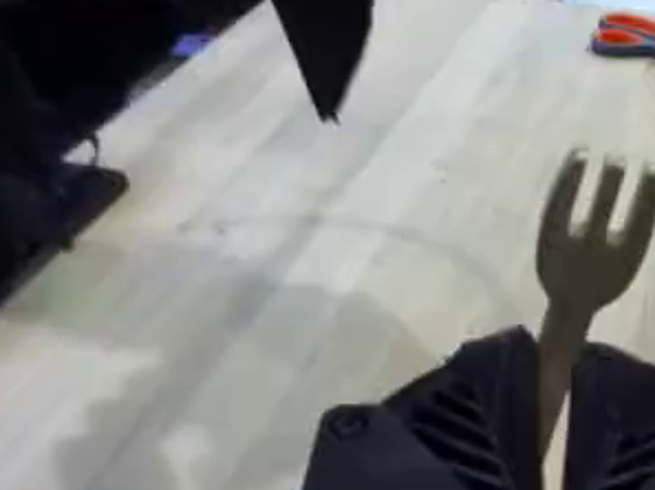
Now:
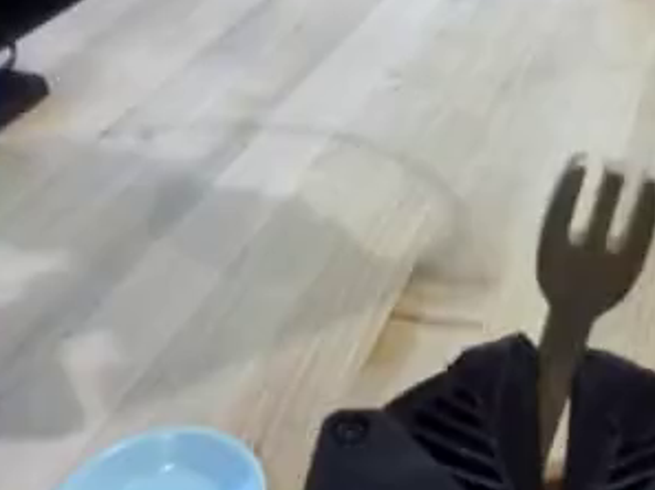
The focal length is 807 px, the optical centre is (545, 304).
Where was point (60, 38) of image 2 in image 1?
[134, 131]
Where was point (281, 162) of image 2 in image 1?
[342, 257]
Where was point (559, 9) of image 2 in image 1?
[589, 95]
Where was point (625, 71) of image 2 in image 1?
[652, 161]
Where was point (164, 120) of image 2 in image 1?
[233, 214]
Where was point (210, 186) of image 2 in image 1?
[281, 282]
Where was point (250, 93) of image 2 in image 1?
[309, 186]
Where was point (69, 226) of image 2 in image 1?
[157, 322]
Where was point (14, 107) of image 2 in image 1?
[101, 203]
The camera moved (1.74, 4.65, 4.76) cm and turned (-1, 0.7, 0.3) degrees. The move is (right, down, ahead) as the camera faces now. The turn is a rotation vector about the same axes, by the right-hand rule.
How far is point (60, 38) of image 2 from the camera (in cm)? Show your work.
Same point in image 1: (134, 131)
Lens distortion: small
With the camera's turn undone = (134, 131) rotated by (1, -0.7, -0.3) degrees = (119, 117)
Disparity in y = 117 - 38 = 79 px
Pixels from centre = 117 - 304 = -187 px
Depth = (focal length * move down - pixels from centre * move ahead) / disparity = (807 * 4.65 - (-187) * 4.76) / 79 = (3752.55 - (-890.12)) / 79 = 4642.67 / 79 = 58.8 cm
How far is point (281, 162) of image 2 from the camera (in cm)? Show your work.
Same point in image 1: (342, 257)
Lens distortion: small
With the camera's turn undone = (342, 257) rotated by (1, -0.7, -0.3) degrees = (331, 244)
Disparity in y = 244 - 162 = 82 px
Pixels from centre = 244 - 304 = -60 px
Depth = (focal length * move down - pixels from centre * move ahead) / disparity = (807 * 4.65 - (-60) * 4.76) / 82 = (3752.55 - (-285.6)) / 82 = 4038.15 / 82 = 49.2 cm
